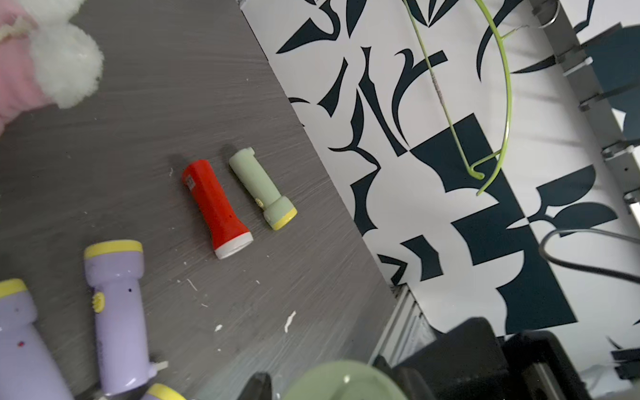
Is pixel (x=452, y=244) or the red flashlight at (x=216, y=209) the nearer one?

red flashlight at (x=216, y=209)

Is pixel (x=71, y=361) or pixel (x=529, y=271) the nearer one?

pixel (x=71, y=361)

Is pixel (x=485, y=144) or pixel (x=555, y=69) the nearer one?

pixel (x=555, y=69)

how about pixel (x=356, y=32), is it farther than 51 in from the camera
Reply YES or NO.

NO.

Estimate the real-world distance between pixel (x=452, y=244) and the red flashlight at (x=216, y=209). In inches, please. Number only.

19.9

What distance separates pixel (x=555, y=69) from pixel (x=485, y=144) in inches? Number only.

5.8

